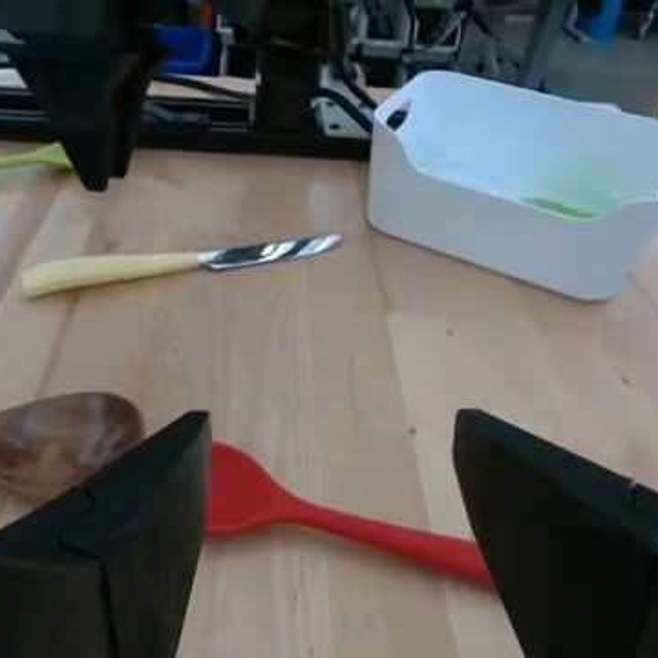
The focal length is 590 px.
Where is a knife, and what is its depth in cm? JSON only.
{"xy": [90, 271], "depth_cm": 36.5}
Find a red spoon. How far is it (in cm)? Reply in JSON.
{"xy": [253, 503], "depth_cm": 25.1}
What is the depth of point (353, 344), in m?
0.35
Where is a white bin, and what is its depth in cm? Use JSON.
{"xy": [496, 147], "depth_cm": 48.0}
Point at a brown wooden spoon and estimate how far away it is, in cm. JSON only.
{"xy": [44, 441], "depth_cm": 26.3}
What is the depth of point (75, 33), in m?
0.22
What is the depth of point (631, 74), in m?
3.27
